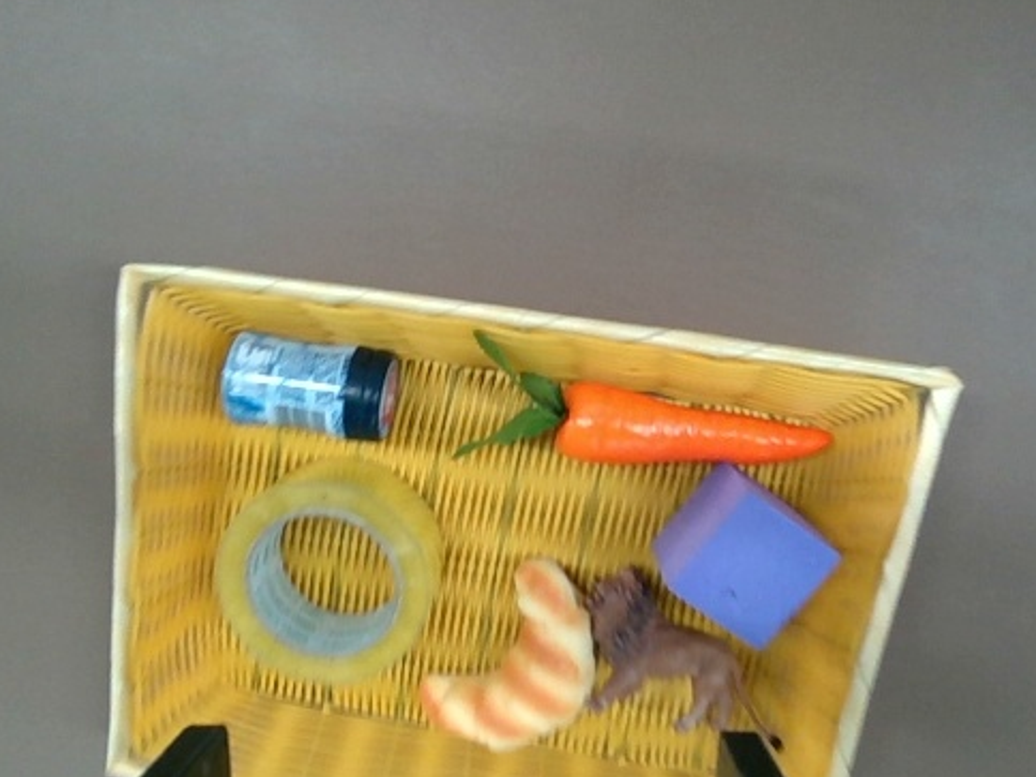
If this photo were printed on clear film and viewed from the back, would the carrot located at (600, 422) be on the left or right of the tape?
left
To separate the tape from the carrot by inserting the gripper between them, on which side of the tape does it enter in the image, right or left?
right
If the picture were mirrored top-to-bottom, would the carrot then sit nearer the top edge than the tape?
no
